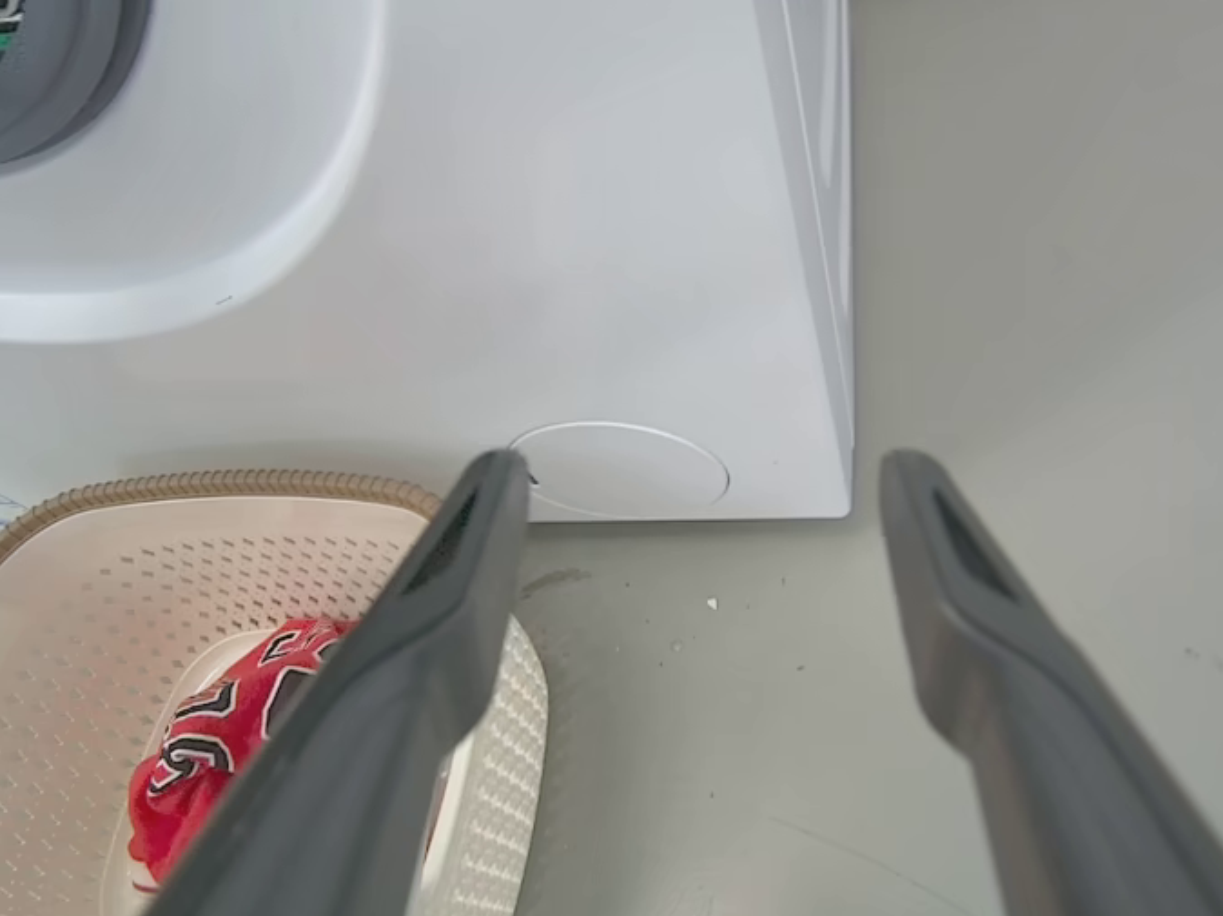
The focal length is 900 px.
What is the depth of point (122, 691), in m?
0.522
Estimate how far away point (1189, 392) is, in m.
0.512
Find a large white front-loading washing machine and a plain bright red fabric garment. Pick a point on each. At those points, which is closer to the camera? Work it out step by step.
Large white front-loading washing machine: pixel (358, 193), depth ~ 29.7 cm
Plain bright red fabric garment: pixel (222, 722), depth ~ 41.6 cm
Comparison: 29.7 < 41.6
Closer to the camera: large white front-loading washing machine
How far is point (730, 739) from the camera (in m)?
0.470
